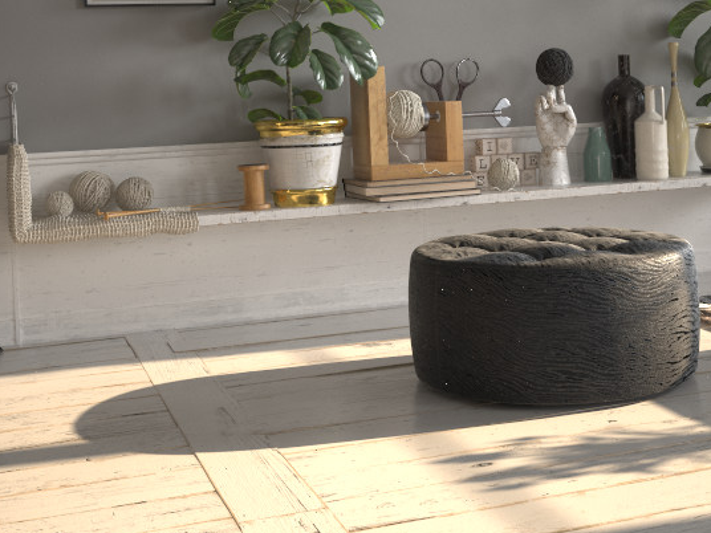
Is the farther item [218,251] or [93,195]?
[218,251]

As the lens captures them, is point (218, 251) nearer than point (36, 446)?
No

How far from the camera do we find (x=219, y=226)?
3.93m

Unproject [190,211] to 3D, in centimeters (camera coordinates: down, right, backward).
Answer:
(-17, -51, -368)

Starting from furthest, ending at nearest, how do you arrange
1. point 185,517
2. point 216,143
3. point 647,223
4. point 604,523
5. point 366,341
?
point 647,223 → point 216,143 → point 366,341 → point 185,517 → point 604,523

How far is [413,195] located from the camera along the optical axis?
12.4 ft

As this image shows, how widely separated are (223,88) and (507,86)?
1.03 meters

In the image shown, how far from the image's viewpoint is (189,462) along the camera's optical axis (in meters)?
2.50

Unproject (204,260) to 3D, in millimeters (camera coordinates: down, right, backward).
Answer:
(-24, -495, -3932)

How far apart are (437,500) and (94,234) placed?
1.69 metres

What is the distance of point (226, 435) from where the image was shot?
105 inches

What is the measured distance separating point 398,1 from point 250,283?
1092mm

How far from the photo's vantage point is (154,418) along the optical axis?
2.85m

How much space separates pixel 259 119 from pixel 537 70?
3.24ft

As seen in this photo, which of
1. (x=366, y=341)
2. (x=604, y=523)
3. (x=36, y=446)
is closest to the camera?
(x=604, y=523)

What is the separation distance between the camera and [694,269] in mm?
2849

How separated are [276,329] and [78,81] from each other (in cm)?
101

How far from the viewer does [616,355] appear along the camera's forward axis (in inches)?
105

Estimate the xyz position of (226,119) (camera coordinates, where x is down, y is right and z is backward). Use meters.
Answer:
(-0.49, -0.43, -3.89)

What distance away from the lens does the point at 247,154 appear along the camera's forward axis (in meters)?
3.93

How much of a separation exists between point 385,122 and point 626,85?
96 centimetres

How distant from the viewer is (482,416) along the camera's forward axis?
270cm
